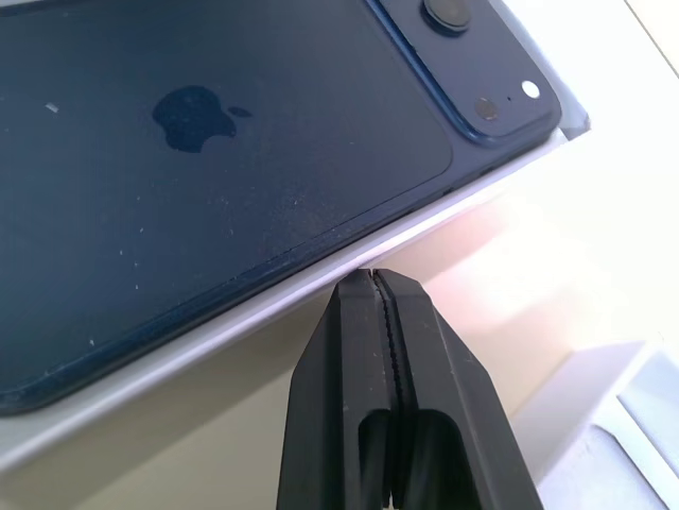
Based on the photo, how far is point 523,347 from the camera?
0.14 metres

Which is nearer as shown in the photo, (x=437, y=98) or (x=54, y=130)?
(x=54, y=130)

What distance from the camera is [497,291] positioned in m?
0.14

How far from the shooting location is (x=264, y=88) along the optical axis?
0.314 feet

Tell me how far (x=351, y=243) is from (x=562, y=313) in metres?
0.09

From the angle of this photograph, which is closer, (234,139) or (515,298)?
(234,139)

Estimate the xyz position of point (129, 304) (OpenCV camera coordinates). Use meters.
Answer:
(-0.037, 0.009, 0.075)

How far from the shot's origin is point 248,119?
0.09 meters

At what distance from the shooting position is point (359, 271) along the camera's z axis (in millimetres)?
92

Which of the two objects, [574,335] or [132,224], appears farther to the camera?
[574,335]

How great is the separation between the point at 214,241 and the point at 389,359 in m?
0.04

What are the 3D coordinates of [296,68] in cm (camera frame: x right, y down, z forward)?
(-0.9, -4.5, 10.0)

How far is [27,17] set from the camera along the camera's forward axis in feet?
0.29

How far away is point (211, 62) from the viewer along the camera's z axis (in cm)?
9.5

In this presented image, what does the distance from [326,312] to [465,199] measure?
5.2 cm

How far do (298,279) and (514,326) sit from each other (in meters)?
0.09

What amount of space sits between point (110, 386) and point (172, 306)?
0.02 metres

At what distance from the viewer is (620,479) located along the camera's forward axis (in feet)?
0.45

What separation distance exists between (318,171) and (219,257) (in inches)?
1.15

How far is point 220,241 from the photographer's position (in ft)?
0.27

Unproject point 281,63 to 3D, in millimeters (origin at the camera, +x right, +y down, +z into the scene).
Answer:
(-13, -46, 100)
